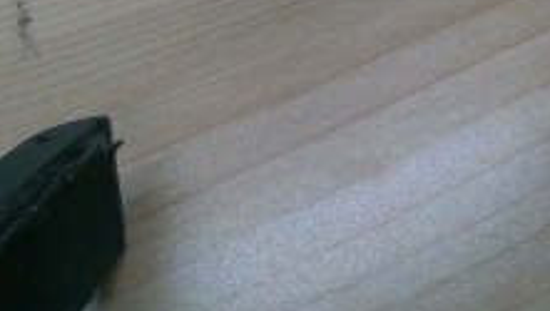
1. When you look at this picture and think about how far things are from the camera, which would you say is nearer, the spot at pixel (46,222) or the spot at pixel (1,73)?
spot at pixel (46,222)
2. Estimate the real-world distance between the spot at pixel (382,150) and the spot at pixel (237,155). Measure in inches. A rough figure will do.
1
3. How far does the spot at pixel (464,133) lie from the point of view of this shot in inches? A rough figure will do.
4
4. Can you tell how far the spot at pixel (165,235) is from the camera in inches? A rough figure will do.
4
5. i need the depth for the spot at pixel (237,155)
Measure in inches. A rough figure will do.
4
